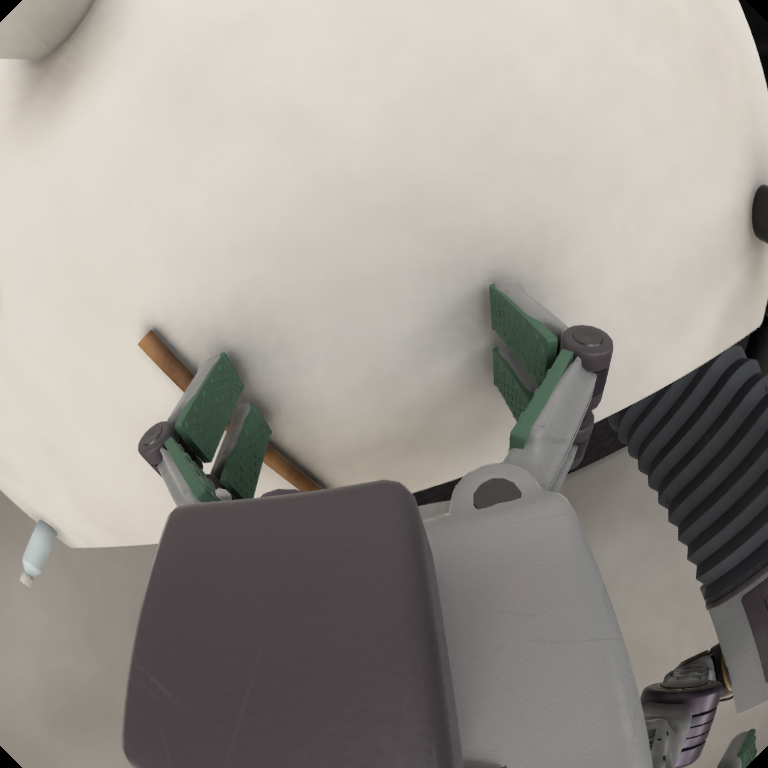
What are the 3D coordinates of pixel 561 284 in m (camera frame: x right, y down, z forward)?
(0.079, -0.045, 0.122)

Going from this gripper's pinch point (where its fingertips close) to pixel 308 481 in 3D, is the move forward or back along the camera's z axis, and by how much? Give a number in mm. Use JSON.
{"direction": "forward", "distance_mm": 46}

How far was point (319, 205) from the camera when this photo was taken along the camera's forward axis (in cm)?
10.0

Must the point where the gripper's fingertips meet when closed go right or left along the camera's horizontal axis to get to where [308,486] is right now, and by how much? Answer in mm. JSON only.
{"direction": "left", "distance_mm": 37}

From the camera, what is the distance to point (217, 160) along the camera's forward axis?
84 millimetres

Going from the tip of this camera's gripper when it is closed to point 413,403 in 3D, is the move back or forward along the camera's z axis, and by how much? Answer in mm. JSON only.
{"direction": "forward", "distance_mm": 23}

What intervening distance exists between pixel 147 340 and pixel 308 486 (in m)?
0.121

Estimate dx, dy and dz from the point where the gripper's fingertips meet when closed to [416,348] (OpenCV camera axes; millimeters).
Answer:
(23, -8, 4)

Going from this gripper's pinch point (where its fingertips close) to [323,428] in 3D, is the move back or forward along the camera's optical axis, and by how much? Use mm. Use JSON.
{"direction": "forward", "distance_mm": 30}

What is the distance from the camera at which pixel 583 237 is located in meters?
0.108

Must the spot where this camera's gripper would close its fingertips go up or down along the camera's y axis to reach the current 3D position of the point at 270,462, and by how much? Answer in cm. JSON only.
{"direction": "down", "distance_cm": 5.1}

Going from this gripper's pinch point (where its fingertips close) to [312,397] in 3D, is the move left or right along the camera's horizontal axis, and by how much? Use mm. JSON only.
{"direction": "left", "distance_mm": 27}

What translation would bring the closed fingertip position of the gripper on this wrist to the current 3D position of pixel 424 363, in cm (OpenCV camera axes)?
(2.7, -0.2, 0.9)

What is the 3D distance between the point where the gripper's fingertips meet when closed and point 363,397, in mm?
24

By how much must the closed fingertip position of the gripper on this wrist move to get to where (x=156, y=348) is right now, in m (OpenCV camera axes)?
(-0.096, -0.009, -0.016)

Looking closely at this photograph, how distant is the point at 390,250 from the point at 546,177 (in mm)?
70

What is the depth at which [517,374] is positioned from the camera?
0.116 m

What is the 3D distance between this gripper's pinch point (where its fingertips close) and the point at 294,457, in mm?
81

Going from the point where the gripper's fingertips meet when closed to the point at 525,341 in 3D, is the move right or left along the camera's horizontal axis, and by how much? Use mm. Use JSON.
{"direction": "right", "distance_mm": 54}

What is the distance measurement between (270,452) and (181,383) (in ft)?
0.200
